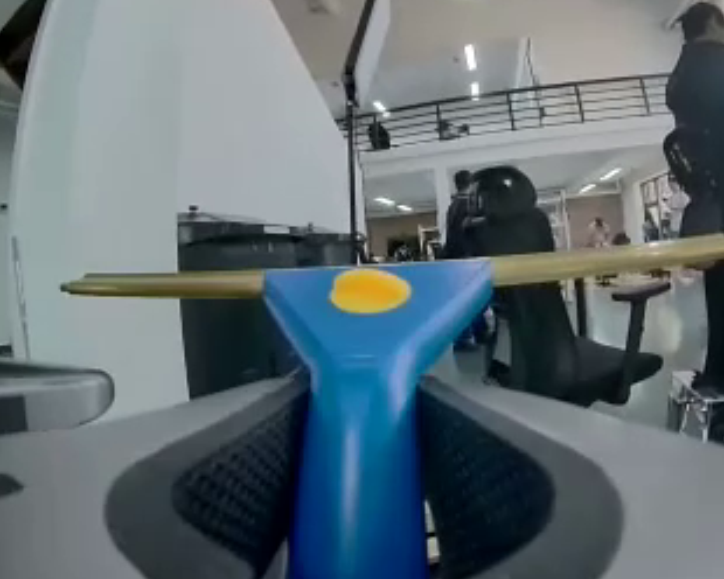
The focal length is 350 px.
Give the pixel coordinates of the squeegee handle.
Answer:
[356,421]

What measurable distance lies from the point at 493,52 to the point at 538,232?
21.113 ft

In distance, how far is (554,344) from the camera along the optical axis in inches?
40.65

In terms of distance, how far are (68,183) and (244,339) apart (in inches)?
28.68

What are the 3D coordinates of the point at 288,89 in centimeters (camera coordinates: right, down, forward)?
(-65.1, -170.4, 269.7)

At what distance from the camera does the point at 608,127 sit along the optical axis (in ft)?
14.788

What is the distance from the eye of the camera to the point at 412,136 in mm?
6429

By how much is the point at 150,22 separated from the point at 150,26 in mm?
11

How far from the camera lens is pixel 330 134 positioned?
3.649 metres

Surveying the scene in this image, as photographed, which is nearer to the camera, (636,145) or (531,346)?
(531,346)

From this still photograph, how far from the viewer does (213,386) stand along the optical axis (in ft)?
3.351

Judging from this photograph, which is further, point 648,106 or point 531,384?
point 648,106

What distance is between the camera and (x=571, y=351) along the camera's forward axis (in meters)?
1.017

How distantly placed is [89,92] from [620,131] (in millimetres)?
6414

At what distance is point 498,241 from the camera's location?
1.102m

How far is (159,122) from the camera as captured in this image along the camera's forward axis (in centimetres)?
61.7

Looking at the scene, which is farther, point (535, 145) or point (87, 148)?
point (535, 145)

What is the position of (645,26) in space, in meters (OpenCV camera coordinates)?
(4.777, -4.084, 3.830)
